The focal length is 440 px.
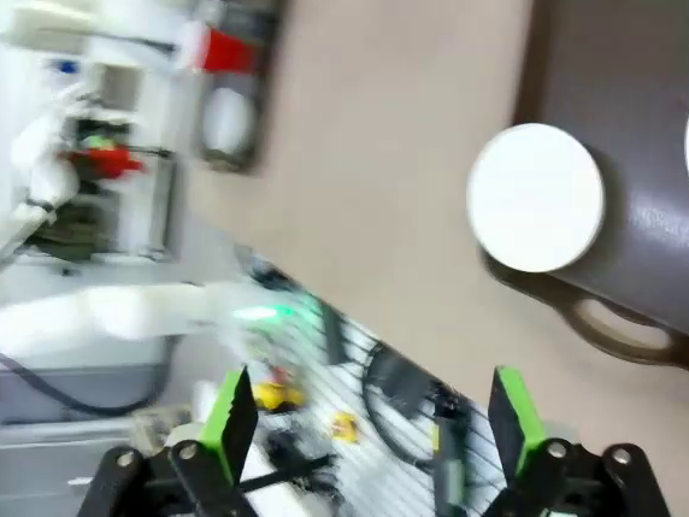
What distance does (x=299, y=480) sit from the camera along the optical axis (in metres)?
0.904

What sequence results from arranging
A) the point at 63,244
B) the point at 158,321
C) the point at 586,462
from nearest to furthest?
the point at 586,462, the point at 158,321, the point at 63,244

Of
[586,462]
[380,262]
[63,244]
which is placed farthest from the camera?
[63,244]

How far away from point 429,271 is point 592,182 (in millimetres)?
228

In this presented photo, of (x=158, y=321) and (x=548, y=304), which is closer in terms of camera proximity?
(x=548, y=304)

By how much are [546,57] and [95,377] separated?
5.086 m

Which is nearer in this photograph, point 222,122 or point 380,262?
point 380,262

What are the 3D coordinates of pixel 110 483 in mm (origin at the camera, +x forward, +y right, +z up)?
(82, -55, -52)

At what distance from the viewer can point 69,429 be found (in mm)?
3853

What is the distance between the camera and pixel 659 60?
264 millimetres

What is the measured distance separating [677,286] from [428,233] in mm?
272

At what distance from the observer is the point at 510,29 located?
0.383m

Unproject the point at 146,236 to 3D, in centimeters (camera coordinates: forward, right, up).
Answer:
(389.6, -189.6, 20.4)

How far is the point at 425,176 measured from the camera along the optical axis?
48.2cm

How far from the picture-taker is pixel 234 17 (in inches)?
35.84

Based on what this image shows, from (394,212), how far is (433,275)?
0.095 m

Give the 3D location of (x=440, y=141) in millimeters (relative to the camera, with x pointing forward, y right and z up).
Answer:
(465, 105, 129)

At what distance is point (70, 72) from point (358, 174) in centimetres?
345.1

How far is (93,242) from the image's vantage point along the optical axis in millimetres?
3686

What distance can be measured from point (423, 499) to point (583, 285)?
502mm

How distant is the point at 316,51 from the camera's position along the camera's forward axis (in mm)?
649

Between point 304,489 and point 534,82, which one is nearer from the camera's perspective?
point 534,82

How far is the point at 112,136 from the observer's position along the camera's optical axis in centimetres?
330.4
